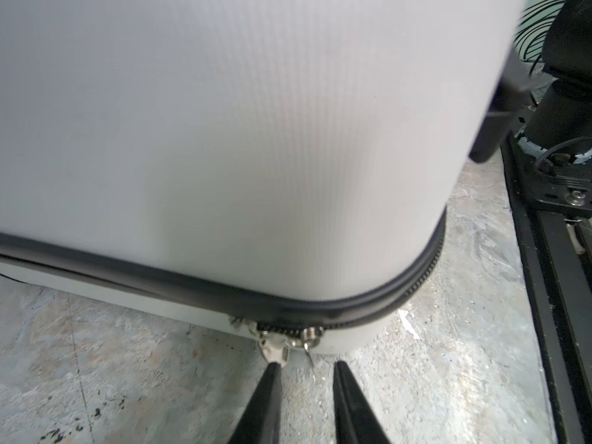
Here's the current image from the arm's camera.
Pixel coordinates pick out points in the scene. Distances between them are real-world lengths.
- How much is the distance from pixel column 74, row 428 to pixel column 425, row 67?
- Roughly 24.9 centimeters.
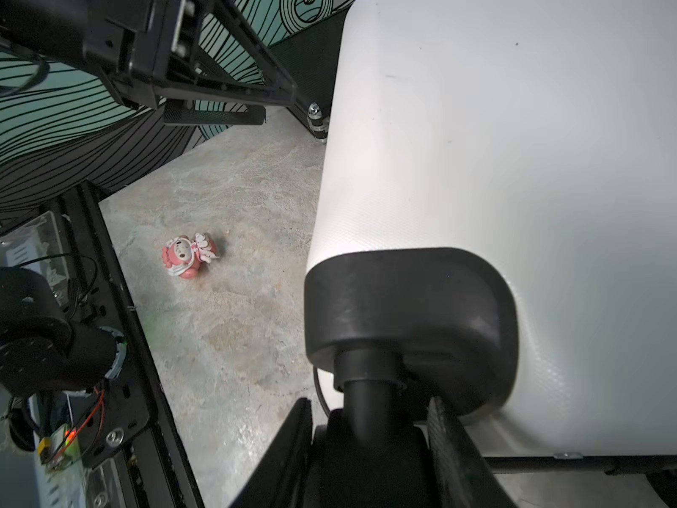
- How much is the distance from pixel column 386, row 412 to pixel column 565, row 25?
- Roughly 17.6 centimeters.
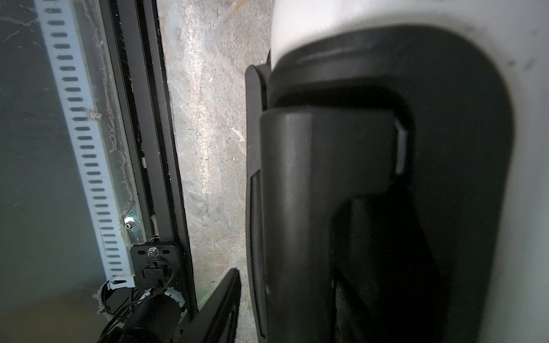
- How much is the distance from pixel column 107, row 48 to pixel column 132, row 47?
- Roughly 2.8 centimeters.
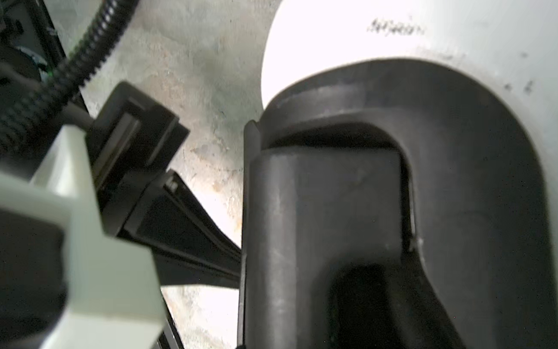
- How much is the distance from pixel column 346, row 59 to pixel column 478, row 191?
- Roughly 4.1 centimeters.
